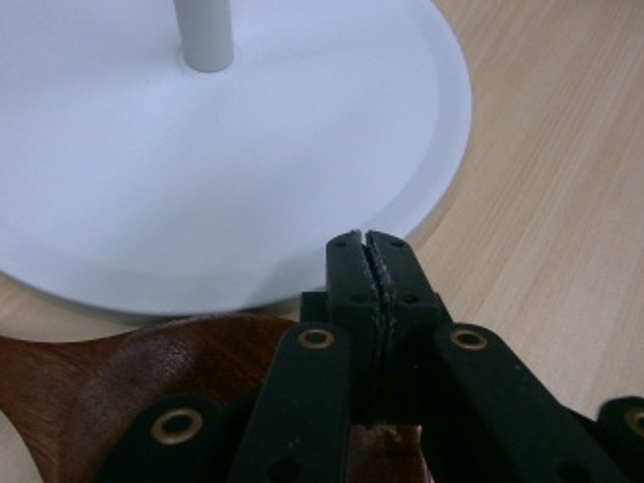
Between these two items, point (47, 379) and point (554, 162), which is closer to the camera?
point (47, 379)

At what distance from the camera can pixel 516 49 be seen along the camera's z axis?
20.4cm

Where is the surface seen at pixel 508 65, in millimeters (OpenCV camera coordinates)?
(86, -81, 199)

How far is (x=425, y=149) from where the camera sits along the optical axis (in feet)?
0.530

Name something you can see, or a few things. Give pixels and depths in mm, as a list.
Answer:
- dark wooden spoon [83, 371]: 90 mm

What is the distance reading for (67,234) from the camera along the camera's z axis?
0.133 m

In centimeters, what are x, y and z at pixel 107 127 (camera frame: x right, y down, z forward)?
(-7.4, -4.0, 15.2)

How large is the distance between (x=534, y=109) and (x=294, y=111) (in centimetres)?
10.6

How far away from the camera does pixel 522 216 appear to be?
16.4cm

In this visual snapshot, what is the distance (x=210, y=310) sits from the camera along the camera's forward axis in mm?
125

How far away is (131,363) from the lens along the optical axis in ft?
0.297

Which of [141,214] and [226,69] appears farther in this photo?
[226,69]

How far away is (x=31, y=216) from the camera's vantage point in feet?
0.439

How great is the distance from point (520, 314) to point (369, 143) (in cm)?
7.9

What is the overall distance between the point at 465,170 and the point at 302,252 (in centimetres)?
7.7

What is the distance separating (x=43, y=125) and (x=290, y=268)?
99mm

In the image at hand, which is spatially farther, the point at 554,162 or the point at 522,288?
the point at 554,162

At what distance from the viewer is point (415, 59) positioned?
182 mm
